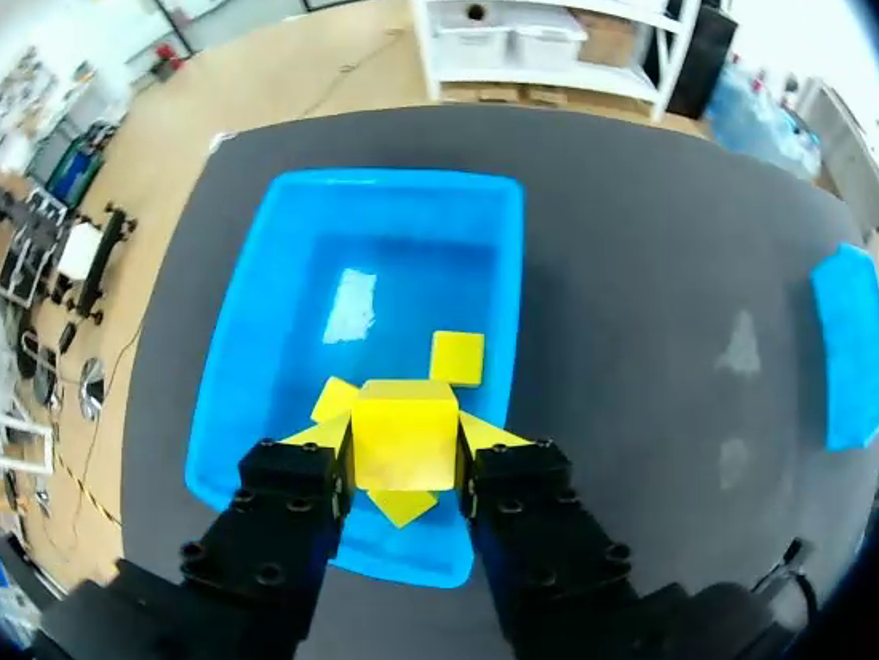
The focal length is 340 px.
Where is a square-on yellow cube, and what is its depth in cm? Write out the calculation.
Pixel: (457, 352)
Edges: (455, 384), (459, 333)
Size in pixels = sqrt((459 - 455)^2 + (384 - 333)^2) = 51 px
Physical size: about 3.1 cm
Depth = focal length * physical size / size in pixels = 340 * 3.1 / 51 = 20.7 cm
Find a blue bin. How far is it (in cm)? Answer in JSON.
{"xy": [361, 261], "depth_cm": 26.1}
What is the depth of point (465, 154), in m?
0.289
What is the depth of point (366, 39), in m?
1.677
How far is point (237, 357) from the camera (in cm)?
19.5
